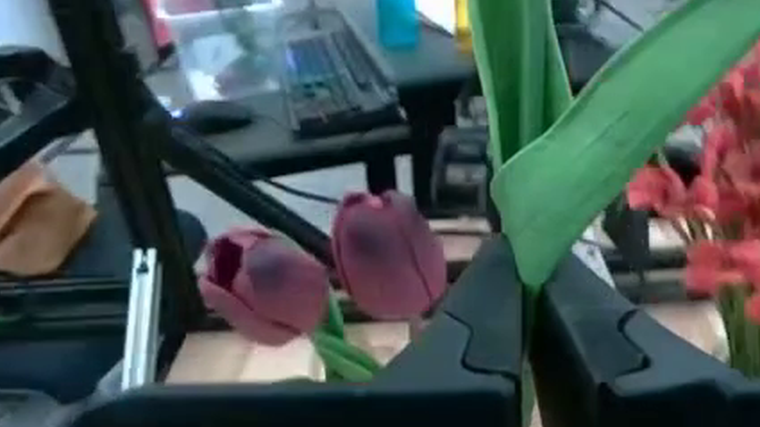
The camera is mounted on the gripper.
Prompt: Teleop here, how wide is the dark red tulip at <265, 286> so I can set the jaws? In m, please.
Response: ~0.029m

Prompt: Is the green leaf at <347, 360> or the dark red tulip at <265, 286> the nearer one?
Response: the dark red tulip

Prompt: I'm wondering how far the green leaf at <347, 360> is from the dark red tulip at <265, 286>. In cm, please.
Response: ~6.7cm

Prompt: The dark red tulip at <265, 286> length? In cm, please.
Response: ~4.2cm

